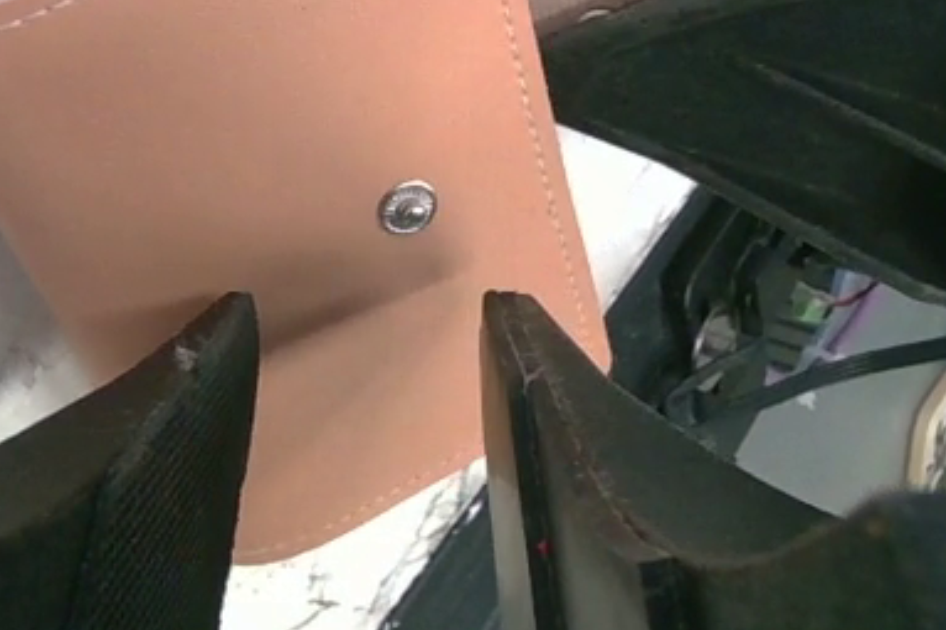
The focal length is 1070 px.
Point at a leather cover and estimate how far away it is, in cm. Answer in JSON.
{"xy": [188, 105], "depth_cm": 13.3}
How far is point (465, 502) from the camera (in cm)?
26.5
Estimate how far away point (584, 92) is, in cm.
17.8
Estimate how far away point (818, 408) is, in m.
0.484
